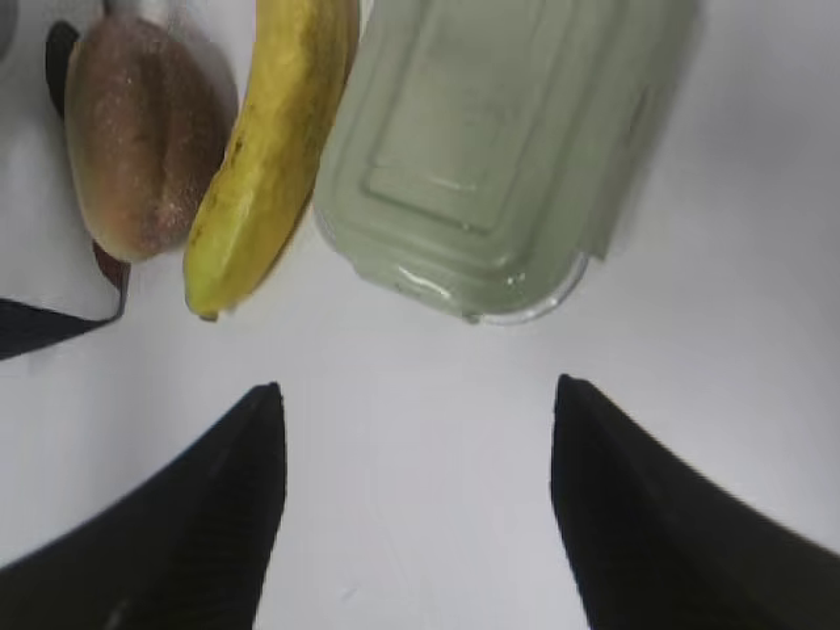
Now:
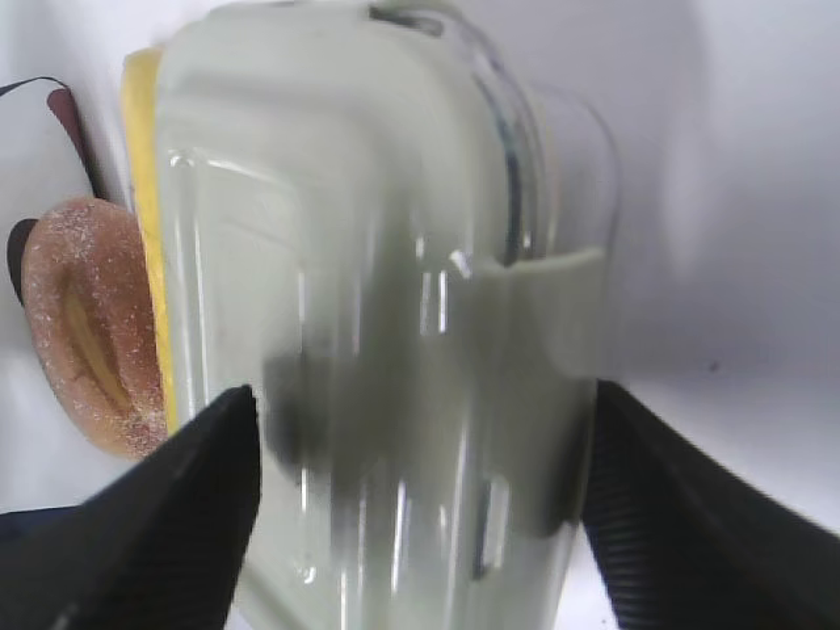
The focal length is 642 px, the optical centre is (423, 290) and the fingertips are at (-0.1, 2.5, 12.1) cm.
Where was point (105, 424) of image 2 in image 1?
[136, 196]
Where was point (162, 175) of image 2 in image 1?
out of view
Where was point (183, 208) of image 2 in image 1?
out of view
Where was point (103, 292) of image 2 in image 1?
[173, 83]
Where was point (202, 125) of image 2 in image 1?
out of view
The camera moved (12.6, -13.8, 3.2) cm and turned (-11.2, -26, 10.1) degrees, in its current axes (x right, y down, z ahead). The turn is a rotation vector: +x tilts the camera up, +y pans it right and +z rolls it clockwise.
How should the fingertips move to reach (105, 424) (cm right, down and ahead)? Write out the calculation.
Same point in image 1: (136, 196)
Lens distortion: small
With the camera's turn undone = (136, 196) rotated by (11.2, 26, -10.1) degrees = (417, 102)
Shift in y = 102 - 424 = -322 px
Pixels from centre = 102 - 290 = -188 px
Depth = (focal length * move down - pixels from centre * move ahead) / shift = (642 * (-13.8) - (-188) * 3.2) / (-322) = (-8859.6 - (-601.6)) / (-322) = -8258 / (-322) = 25.6 cm
Right of the camera = (x - centre x) * depth / focal length = (105 - 423) * 25.6 / 642 = -12.7 cm
Down from the camera = (y - centre y) * depth / focal length = (424 - 290) * 25.6 / 642 = 5.3 cm
Offset = (right, down, depth) - fingertips = (-12.7, 5.3, 25.6) - (-0.1, 2.5, 12.1) = (-12.6, 2.8, 13.5) cm
If I closed now, would that point be between the fingertips? no
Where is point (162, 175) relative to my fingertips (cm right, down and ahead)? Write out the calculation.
Same point in image 1: out of view, so can't triangulate
Depth by eye: about 13.6 cm
Right of the camera = (x - centre x) * depth / focal length = (162 - 423) * 13.6 / 642 = -5.5 cm
Down from the camera = (y - centre y) * depth / focal length = (175 - 290) * 13.6 / 642 = -2.4 cm
Offset = (right, down, depth) - fingertips = (-5.5, -2.4, 13.6) - (-0.1, 2.5, 12.1) = (-5.4, -4.9, 1.5) cm
If I closed now, would that point be between the fingertips? no
